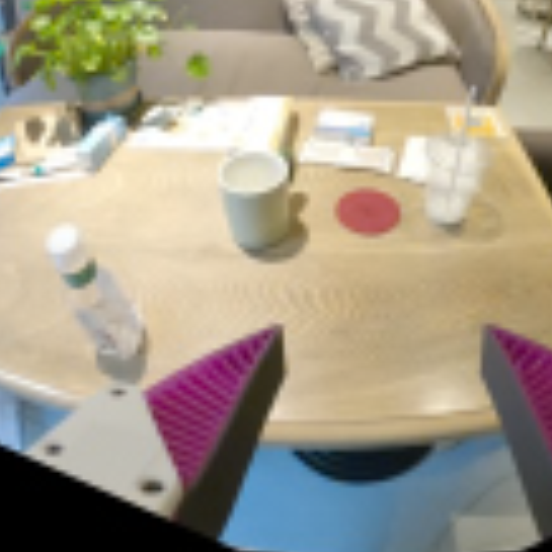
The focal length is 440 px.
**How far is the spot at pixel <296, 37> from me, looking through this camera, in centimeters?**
approximately 142.1 cm

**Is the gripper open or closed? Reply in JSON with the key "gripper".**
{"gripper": "open"}

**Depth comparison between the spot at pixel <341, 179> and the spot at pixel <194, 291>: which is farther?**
the spot at pixel <341, 179>

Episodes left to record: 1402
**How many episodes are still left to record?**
1402 episodes

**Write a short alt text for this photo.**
A gripper reaches toward a wooden table holding a cup, a clear bottle, a red disc and a potted plant.

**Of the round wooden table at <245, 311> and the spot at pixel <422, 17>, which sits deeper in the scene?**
the spot at pixel <422, 17>

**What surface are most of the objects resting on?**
They are resting on a light wooden table with rounded edges.

